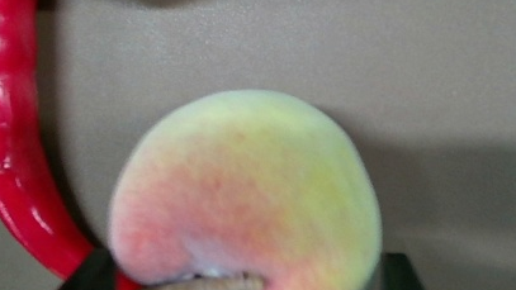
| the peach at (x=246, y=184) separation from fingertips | 60 millimeters |
